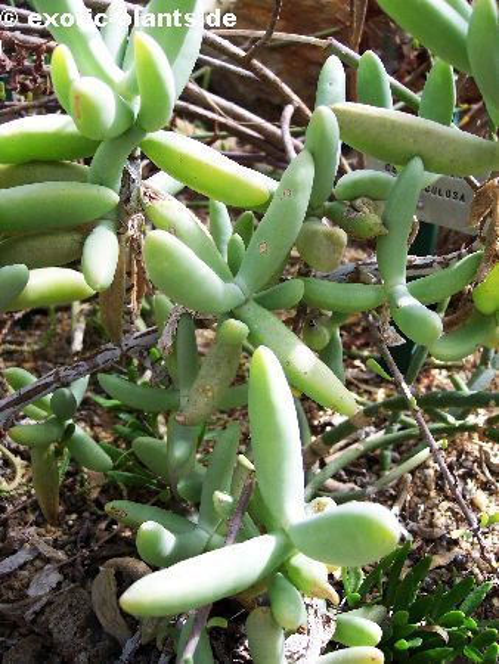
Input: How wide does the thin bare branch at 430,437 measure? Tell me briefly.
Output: 0.4cm wide.
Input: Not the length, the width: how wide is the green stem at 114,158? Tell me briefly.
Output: Roughly 1.8cm.
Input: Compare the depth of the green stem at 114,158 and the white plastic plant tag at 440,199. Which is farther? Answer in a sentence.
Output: It would be the white plastic plant tag.
